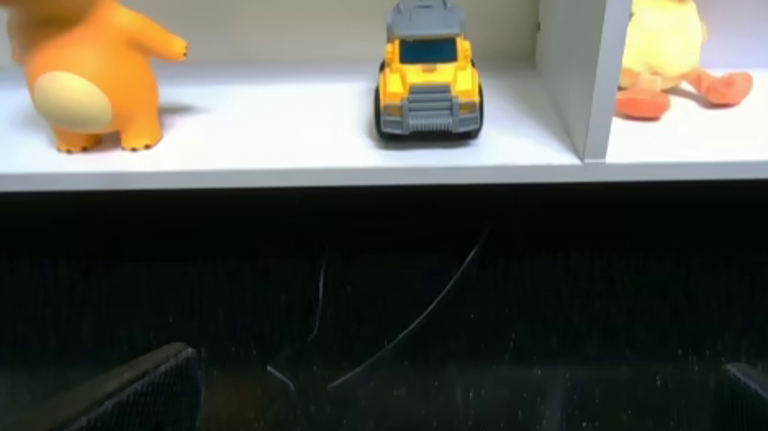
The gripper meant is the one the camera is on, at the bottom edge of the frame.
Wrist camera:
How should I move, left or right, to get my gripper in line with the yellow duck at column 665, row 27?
right

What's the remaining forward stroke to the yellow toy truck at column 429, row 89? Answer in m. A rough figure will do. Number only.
0.22

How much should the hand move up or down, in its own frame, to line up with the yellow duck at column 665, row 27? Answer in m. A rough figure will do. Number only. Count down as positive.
-0.04

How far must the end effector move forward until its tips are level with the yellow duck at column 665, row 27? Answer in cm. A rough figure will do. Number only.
30

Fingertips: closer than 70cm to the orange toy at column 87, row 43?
Yes.

